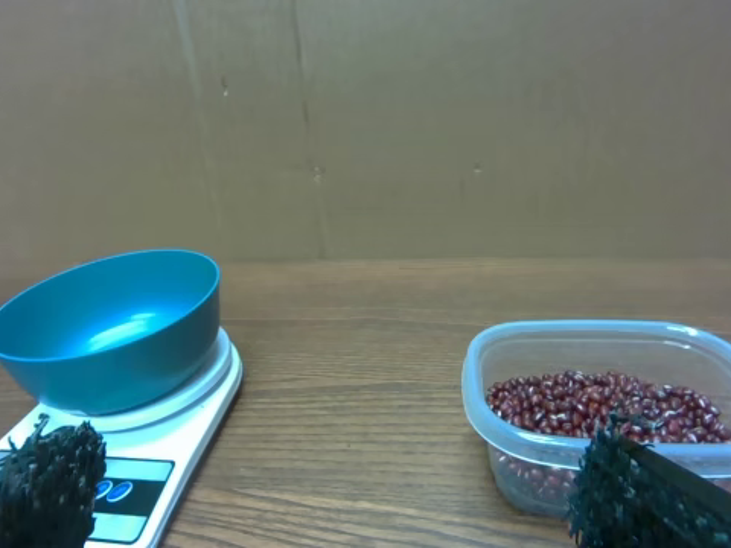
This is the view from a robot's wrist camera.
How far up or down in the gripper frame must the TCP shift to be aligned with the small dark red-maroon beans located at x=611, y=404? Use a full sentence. The TCP, moving up or down in the gripper's own frame to center on the small dark red-maroon beans located at x=611, y=404, needs to go 0.123 metres down.
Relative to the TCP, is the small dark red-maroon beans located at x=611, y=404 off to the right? yes
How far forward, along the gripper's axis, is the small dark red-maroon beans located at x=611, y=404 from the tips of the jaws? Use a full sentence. Moving straight along its axis, the tool tip reaches the level of the small dark red-maroon beans located at x=611, y=404 after 0.164 metres.
